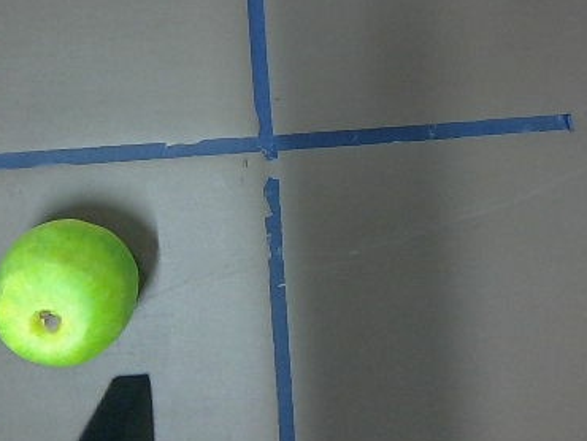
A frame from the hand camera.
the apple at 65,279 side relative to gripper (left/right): Left
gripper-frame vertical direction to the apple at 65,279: Down
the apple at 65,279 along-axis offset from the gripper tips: 9.3 in
